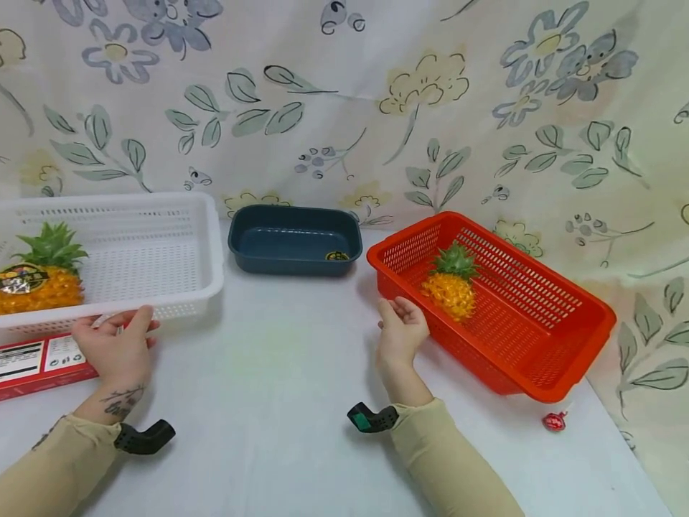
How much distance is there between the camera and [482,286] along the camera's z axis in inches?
26.85

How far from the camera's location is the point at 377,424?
406 mm

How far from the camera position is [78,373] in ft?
1.410

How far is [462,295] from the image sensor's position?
0.539 m

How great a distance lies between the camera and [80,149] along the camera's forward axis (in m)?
0.540

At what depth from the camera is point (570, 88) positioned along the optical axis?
56.0 cm

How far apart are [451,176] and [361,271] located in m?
0.271

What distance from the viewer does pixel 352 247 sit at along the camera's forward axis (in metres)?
0.701

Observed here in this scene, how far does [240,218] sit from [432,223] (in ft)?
1.264

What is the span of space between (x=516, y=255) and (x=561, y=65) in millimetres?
338

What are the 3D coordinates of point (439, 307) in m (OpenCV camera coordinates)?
(0.151, 0.087, 0.534)

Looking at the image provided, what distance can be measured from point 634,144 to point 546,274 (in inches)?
9.83

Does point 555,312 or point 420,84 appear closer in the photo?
point 420,84

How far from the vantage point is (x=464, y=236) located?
0.686 metres

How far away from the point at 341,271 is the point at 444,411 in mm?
343

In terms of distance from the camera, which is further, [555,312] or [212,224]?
[555,312]

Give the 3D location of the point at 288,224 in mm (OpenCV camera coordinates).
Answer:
(-121, -81, 718)

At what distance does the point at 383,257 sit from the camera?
580 millimetres

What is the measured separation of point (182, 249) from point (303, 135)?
32.2cm

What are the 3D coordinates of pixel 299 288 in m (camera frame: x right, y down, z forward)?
(-0.084, 0.061, 0.623)
